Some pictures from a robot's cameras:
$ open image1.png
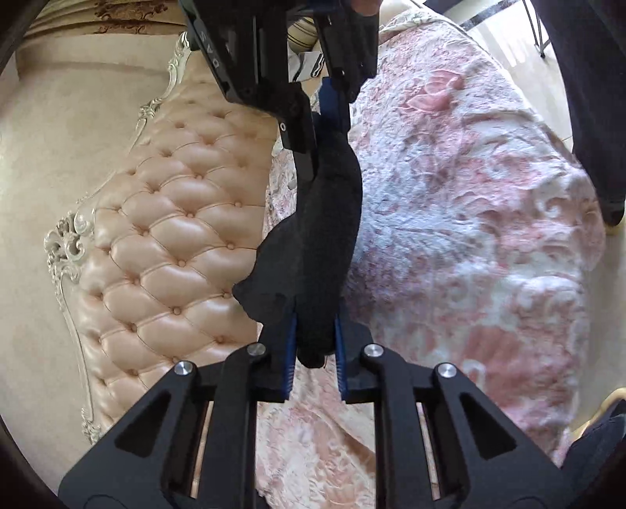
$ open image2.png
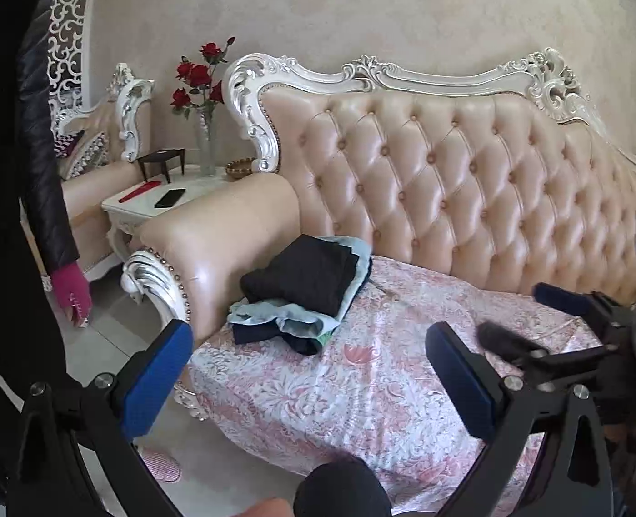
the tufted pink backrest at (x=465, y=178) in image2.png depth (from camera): 0.726 metres
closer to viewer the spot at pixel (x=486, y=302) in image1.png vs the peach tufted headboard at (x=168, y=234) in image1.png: the spot at pixel (x=486, y=302) in image1.png
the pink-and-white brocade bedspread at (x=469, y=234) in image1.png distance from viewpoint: 0.124 metres
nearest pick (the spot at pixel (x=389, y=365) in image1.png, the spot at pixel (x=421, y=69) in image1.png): the spot at pixel (x=389, y=365) in image1.png
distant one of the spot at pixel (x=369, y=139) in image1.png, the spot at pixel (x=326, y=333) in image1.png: the spot at pixel (x=369, y=139) in image1.png
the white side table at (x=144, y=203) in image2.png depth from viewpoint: 0.857 metres
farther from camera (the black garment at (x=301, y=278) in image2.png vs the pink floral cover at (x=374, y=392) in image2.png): the black garment
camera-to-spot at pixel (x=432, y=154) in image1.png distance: 0.160 metres
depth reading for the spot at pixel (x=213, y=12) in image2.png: 0.870 metres
